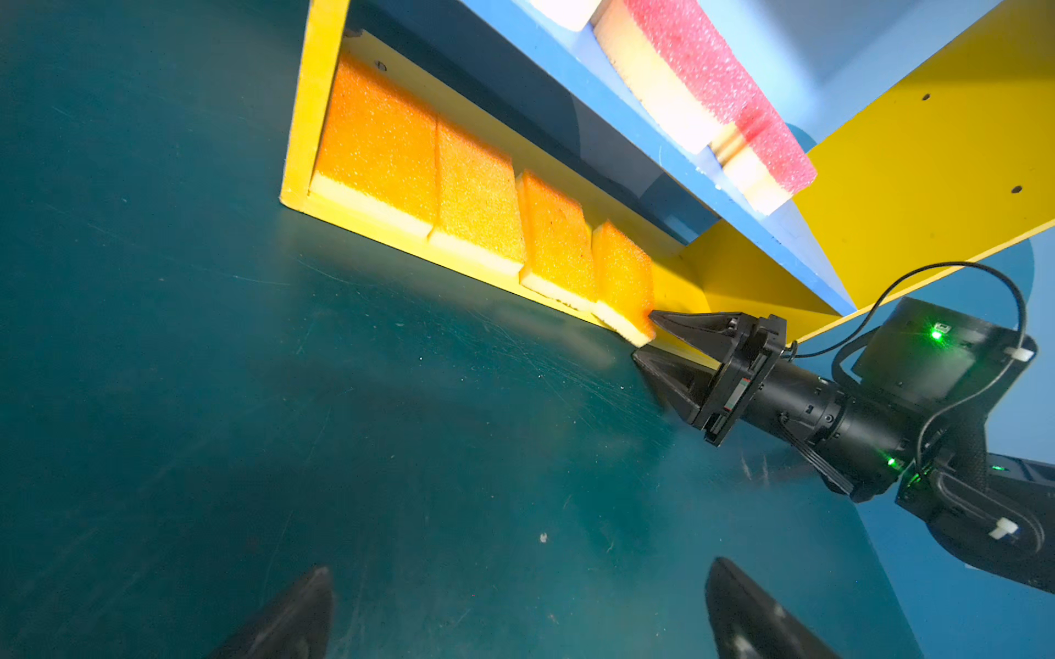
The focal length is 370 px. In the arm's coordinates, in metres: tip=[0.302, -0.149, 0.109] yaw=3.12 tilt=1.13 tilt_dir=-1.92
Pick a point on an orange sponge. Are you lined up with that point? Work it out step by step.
Orange sponge: at (478, 229)
Spot straight below the gripper: (386, 592)
Gap right in the picture ~ 0.013 m
Gap up in the picture ~ 0.193 m
Picture right, in the arm's axes = (cos(yaw), sin(yaw)) = (cos(3.12), sin(3.12)) = (-1.000, 0.022)
Picture up, in the arm's axes = (-sin(yaw), cos(yaw)) = (-0.022, -1.000)
Move = gap right * picture right + gap up * picture up = 0.013 * (-1.000, 0.022) + 0.193 * (-0.022, -1.000) = (-0.017, -0.193) m
Goal = tip + move = (0.302, -0.149) + (-0.017, -0.193) = (0.285, -0.342) m
Distance to move = sqrt((-0.017)**2 + (-0.193)**2) = 0.194 m
Lined up (within 0.02 m)? 0.194 >= 0.02, so no
